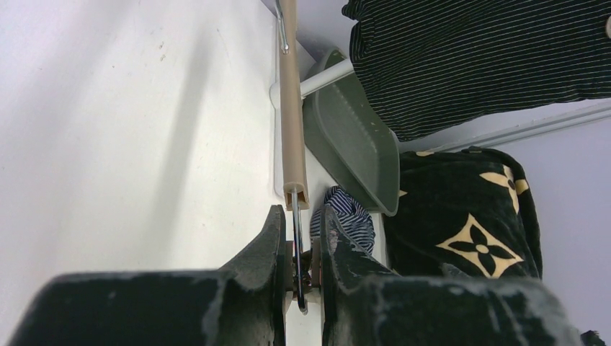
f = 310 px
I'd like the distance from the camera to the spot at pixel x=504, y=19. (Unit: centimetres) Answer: 30.3 centimetres.
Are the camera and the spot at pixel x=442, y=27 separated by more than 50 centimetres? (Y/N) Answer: N.
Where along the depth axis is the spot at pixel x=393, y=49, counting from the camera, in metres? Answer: 0.366 metres.
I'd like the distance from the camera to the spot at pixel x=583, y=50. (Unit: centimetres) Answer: 27.8 centimetres.
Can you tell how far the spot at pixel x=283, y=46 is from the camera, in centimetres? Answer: 19.3 centimetres.
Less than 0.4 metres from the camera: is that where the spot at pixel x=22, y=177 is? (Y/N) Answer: Y.
